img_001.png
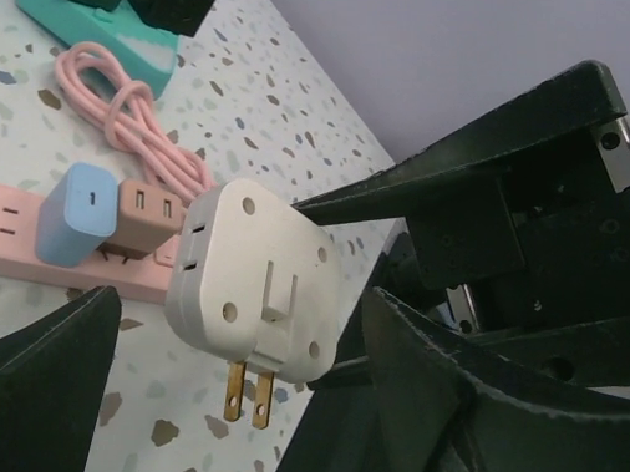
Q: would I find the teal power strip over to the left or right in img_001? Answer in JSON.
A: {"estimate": "left"}
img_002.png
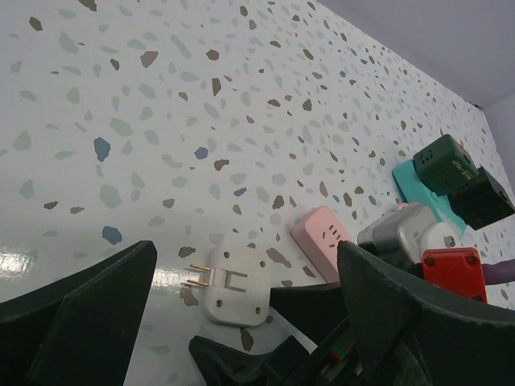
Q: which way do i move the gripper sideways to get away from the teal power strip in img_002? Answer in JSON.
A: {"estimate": "left"}
